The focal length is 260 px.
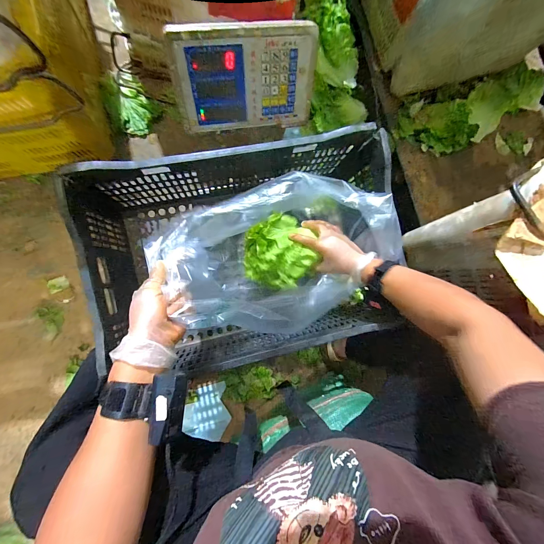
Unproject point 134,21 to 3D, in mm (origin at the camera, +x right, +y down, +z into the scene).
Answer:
(-344, -626, 639)

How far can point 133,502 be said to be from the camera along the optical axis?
26.3 centimetres

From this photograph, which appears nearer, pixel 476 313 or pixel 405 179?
pixel 476 313

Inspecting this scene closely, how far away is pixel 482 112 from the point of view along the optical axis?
69.1 cm

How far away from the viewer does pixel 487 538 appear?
0.16 metres

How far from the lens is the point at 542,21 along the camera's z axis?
53.7 centimetres

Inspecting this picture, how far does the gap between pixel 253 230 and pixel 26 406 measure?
796 mm

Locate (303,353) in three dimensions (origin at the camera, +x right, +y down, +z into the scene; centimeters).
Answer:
(9.7, 25.0, 78.1)

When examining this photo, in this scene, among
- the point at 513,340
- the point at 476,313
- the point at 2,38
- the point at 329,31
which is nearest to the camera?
the point at 513,340

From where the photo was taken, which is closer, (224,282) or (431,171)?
(224,282)

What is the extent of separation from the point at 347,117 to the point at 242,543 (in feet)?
3.08

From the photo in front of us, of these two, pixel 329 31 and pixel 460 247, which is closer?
pixel 460 247

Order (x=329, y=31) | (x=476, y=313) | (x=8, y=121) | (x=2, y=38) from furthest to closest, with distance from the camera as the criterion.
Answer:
(x=329, y=31)
(x=8, y=121)
(x=2, y=38)
(x=476, y=313)

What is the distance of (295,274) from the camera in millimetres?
513

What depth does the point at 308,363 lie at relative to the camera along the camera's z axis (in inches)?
30.74

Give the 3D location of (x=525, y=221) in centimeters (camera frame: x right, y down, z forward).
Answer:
(33.5, -6.6, 33.8)

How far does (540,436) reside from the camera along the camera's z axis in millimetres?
188

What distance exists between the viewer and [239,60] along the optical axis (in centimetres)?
41.1

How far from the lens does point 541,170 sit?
34.4 cm

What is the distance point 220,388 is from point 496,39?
107.9cm

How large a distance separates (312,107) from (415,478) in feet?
2.86

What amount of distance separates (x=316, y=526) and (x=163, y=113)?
89.7 centimetres

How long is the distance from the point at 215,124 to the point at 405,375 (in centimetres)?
57.8
